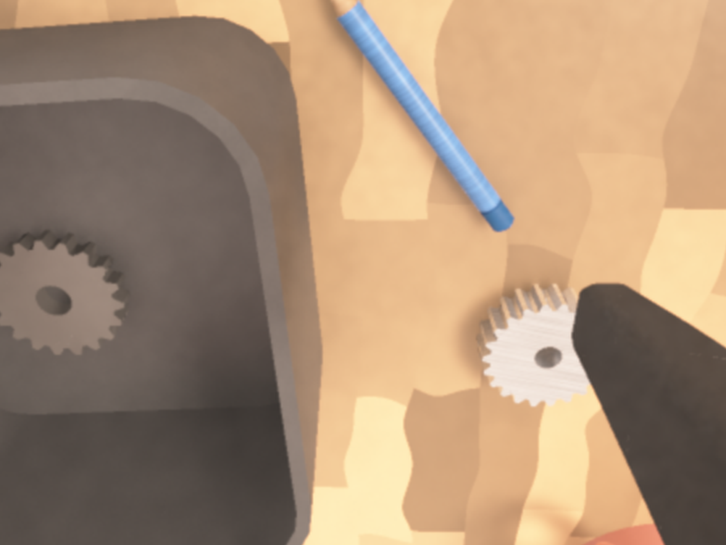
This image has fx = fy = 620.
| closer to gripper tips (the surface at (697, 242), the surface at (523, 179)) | the surface at (523, 179) |
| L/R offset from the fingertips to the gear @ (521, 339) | right: 73 millimeters |
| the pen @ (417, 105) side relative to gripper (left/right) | right |
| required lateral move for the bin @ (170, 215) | left |
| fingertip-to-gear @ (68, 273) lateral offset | left: 78 millimeters |
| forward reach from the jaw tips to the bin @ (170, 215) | 92 millimeters |
